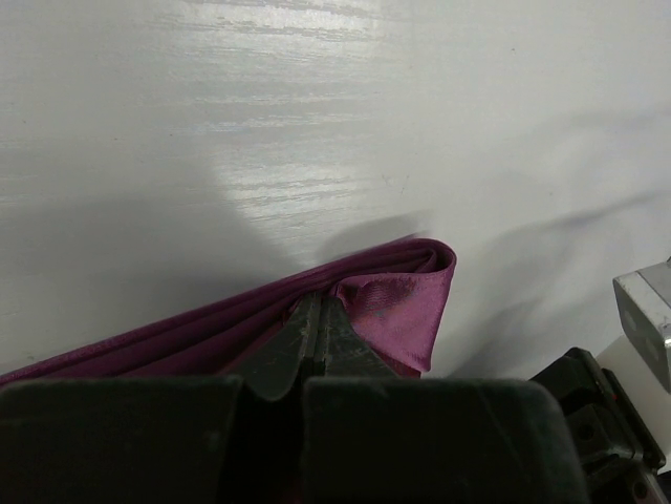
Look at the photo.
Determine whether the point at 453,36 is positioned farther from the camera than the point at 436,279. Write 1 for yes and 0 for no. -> 0
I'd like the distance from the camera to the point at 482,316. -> 23.1 cm.
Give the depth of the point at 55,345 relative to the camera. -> 11.3 cm.
